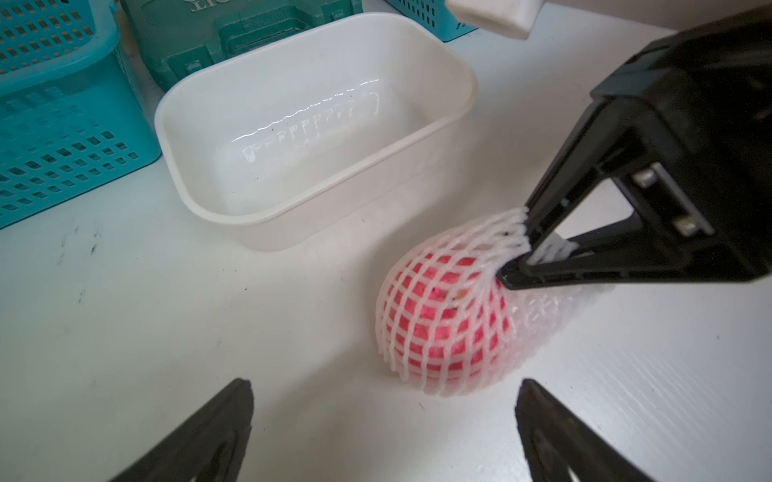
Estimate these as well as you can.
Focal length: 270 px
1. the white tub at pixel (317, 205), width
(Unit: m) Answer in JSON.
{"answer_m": 0.16}
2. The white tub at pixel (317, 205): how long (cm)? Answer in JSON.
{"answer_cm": 24}
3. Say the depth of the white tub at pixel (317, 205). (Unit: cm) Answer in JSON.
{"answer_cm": 19}
